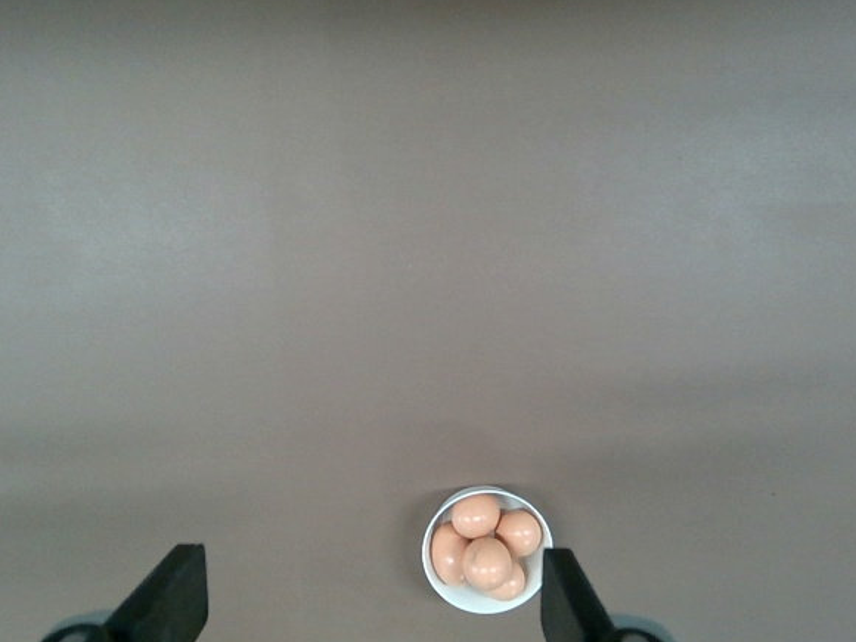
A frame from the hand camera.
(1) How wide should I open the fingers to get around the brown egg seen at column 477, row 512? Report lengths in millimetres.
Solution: 43 millimeters
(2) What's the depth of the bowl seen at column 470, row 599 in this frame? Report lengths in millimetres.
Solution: 523 millimeters
